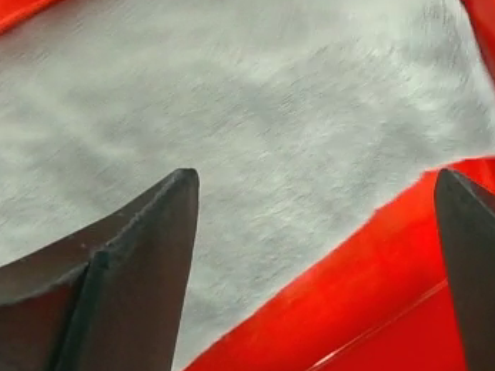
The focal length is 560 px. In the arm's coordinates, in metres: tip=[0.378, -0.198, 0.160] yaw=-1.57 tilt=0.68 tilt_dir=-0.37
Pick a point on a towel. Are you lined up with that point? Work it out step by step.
Towel: pixel (7, 143)
Where the gripper would land if lowered vertically: (246, 92)
Gap right in the picture ≈ -0.104 m
Gap up in the picture ≈ -0.015 m
Picture right, in the arm's axes = (cos(yaw), sin(yaw)) = (cos(-1.57), sin(-1.57)) = (0.001, -1.000)
Picture up, in the arm's axes = (-sin(yaw), cos(yaw)) = (1.000, 0.001)
Move = gap right · picture right + gap up · picture up = -0.104 · (0.001, -1.000) + (-0.015) · (1.000, 0.001) = (-0.015, 0.104) m
New position = tip + move = (0.378, -0.198) + (-0.015, 0.104) = (0.363, -0.094) m
Distance to move = √((-0.015)² + 0.104²) = 0.105 m
Lined up (within 0.02 m)? 0.105 ≥ 0.02, so no
